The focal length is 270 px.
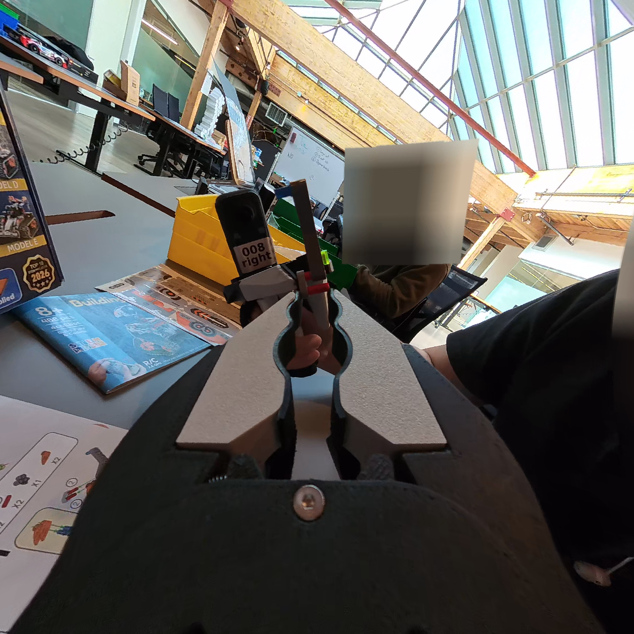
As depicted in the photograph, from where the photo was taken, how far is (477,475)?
58 mm

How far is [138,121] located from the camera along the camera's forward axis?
8.146 ft

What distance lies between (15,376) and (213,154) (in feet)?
16.107

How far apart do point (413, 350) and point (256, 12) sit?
7.221m

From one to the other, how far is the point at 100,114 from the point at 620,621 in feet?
12.082

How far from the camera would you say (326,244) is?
988 millimetres

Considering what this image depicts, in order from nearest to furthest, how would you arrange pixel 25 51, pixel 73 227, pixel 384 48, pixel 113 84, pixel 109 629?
1. pixel 109 629
2. pixel 73 227
3. pixel 25 51
4. pixel 113 84
5. pixel 384 48

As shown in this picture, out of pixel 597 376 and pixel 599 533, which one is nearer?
pixel 599 533

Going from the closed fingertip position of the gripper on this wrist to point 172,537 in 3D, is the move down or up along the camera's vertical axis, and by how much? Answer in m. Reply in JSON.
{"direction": "down", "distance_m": 0.052}

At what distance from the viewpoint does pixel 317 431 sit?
0.303m

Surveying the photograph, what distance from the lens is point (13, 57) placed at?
1549 millimetres

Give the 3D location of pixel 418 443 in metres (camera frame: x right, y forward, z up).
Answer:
(0.024, 0.064, -0.031)

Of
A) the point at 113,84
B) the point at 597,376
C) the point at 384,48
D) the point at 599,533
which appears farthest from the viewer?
the point at 384,48

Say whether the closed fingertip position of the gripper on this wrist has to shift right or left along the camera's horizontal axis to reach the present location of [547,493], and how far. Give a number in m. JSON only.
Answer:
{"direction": "right", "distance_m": 0.231}

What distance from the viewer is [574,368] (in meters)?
0.278

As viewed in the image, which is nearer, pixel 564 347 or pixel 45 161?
pixel 564 347

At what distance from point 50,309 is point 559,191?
7095 millimetres

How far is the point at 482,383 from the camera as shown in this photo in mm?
371

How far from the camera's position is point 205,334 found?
0.337 m

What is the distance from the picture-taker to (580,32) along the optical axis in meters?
3.727

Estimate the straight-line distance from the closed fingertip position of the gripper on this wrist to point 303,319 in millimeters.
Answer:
101

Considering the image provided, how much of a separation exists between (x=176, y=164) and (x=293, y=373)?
5474mm

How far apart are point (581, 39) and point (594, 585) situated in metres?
6.488

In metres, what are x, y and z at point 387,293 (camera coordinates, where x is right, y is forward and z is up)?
(0.274, 1.034, 0.093)

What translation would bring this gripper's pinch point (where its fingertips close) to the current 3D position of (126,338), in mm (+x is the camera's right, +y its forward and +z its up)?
(-191, 115, -36)

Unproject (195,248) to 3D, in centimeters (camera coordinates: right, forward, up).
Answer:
(-20.3, 44.5, 11.5)
